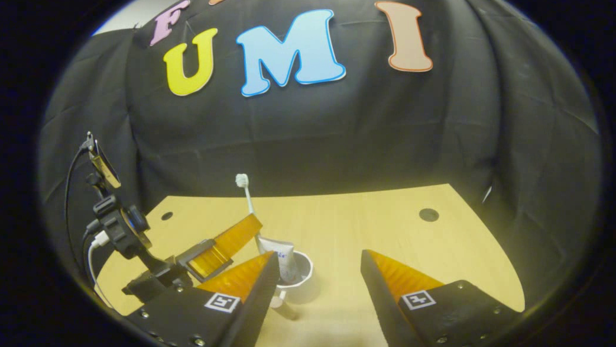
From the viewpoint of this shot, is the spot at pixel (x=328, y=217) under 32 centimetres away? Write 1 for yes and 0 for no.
0

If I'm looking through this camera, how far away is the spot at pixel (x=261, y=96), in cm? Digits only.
57.2

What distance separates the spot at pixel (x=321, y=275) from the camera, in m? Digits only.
0.311

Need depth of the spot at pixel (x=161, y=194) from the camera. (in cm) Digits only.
80.8

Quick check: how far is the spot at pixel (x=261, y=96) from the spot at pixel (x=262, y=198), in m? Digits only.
0.382

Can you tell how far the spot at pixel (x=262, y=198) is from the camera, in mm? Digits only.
600

